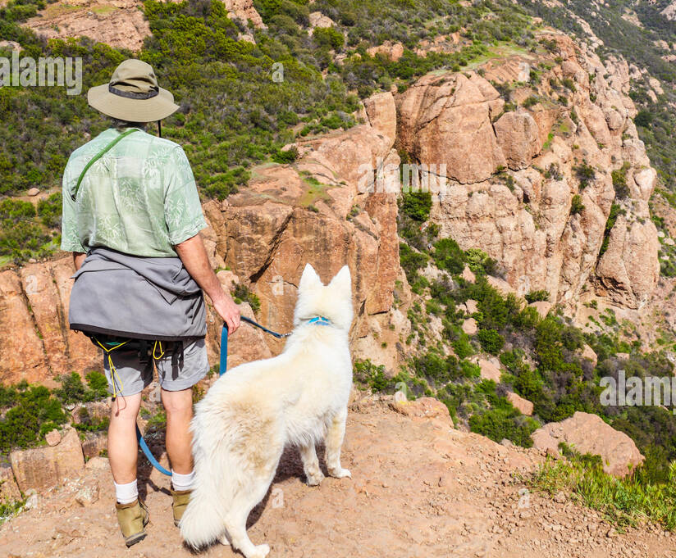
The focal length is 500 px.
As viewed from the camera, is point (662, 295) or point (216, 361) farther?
point (662, 295)

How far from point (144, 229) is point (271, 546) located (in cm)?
281

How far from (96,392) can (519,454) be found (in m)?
8.03

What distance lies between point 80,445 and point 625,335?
2710cm

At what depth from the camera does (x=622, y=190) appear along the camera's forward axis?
28.2 meters

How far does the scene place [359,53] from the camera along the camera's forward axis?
74.3 ft

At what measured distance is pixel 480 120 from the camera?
2156 centimetres

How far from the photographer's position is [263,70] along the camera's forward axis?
19.5 metres

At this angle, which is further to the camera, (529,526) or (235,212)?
(235,212)

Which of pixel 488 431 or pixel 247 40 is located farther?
pixel 247 40

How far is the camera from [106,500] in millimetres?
5649

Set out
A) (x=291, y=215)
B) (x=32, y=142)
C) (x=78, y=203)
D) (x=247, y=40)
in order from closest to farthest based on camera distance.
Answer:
(x=78, y=203)
(x=291, y=215)
(x=32, y=142)
(x=247, y=40)

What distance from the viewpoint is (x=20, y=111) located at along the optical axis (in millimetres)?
15398

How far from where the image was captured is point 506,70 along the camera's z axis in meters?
23.5

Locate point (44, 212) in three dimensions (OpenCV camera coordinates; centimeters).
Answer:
(-662, -161, 1237)

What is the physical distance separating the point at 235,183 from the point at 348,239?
10.4 ft

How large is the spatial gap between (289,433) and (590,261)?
86.9 feet

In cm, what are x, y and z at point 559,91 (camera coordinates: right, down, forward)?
(1215, -1029, 2525)

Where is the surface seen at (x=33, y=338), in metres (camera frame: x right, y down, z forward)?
(-5.69, 1.05, 10.59)

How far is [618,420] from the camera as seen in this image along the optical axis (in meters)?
22.4

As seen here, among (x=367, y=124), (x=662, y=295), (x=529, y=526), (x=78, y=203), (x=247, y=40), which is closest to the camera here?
(x=78, y=203)

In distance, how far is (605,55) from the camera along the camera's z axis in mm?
54381

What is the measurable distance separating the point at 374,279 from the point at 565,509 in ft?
32.0
